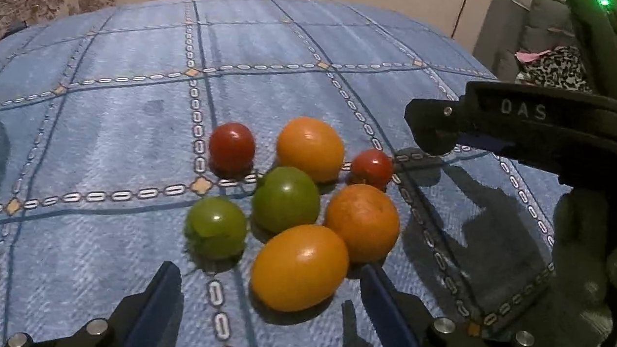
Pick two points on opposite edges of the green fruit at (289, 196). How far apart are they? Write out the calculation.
Real size ≈ 3.3 cm
Opposite edges: (252, 207), (318, 189)
Apparent size = √((318 - 252)² + (207 - 189)²) = 68 px
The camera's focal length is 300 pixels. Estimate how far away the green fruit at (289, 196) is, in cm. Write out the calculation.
Distance = focal length · real size / apparent size = 300 · 3.3 / 68 = 14.6 cm
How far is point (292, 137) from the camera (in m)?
0.165
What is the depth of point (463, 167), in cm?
20.7
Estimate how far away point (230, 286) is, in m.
0.136
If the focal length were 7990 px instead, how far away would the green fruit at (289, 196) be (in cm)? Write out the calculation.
Distance = focal length · real size / apparent size = 7990 · 3.3 / 68 = 387.8 cm
